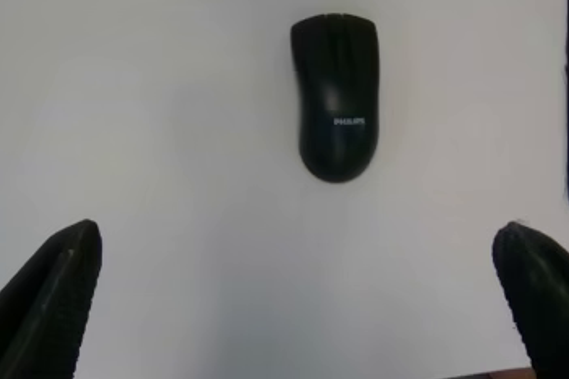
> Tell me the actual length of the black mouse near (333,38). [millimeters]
108
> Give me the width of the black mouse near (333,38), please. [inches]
1.9
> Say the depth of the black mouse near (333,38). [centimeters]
33.9
